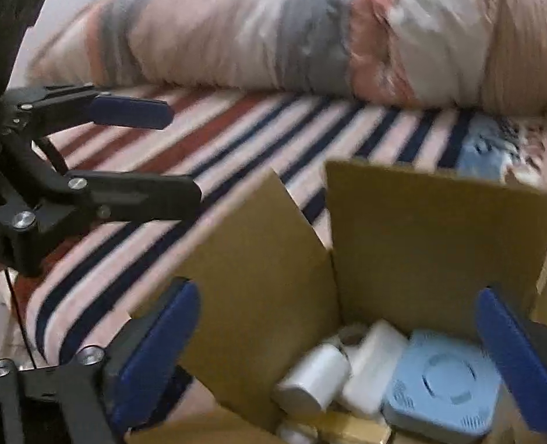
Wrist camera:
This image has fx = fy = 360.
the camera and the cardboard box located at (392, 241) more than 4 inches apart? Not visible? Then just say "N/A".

yes

